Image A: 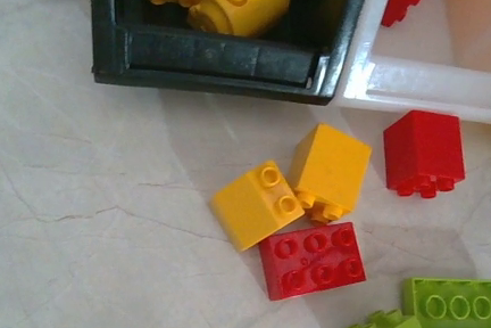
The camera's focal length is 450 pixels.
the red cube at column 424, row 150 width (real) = 44mm
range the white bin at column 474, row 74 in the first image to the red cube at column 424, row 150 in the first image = 54mm
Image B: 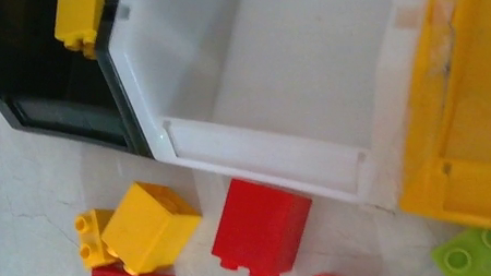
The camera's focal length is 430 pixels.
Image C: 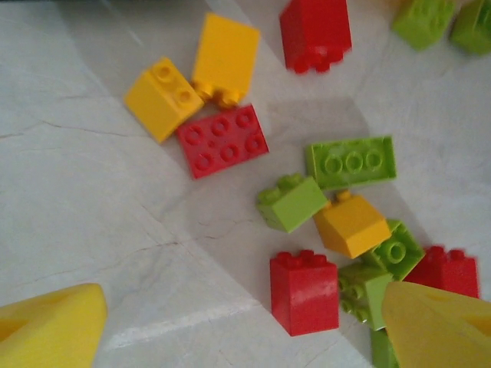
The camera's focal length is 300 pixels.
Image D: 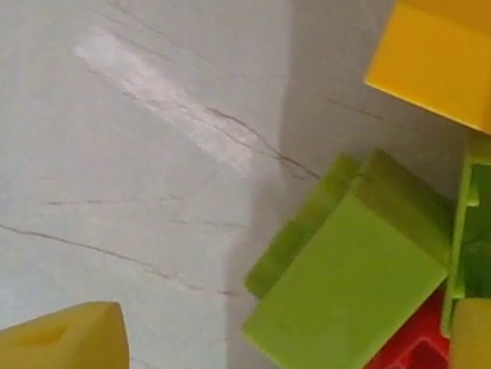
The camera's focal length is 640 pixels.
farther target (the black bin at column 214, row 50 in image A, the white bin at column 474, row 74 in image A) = the white bin
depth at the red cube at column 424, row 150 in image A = 245mm
